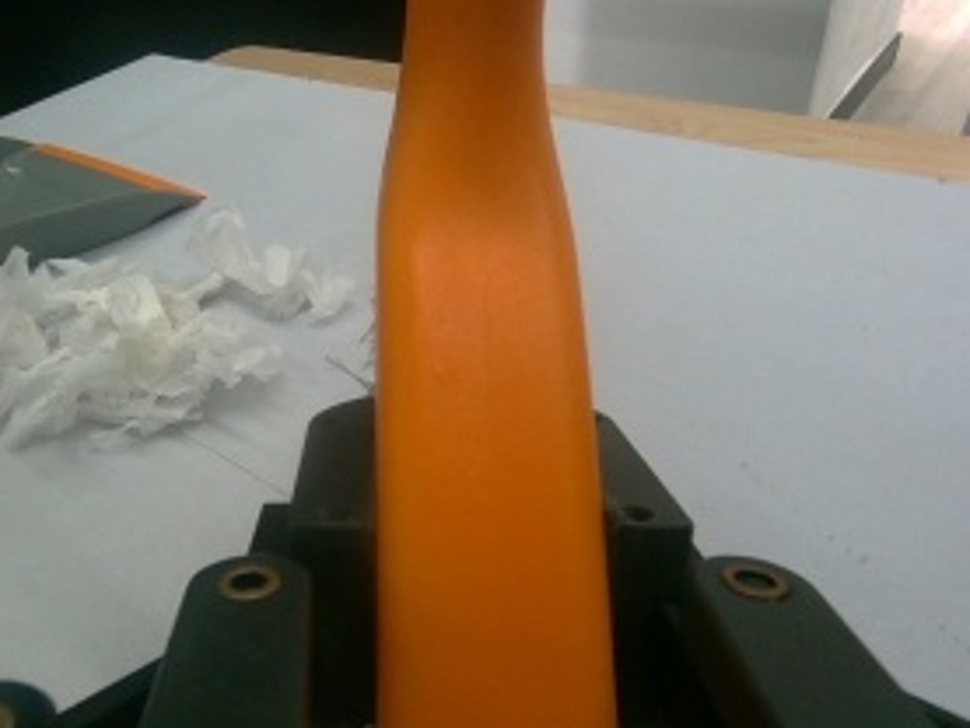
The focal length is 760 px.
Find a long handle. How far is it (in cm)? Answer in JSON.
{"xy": [495, 610], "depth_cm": 7.0}
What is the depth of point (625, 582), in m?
0.077
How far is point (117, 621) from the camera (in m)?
0.218
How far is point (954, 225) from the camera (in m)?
0.318
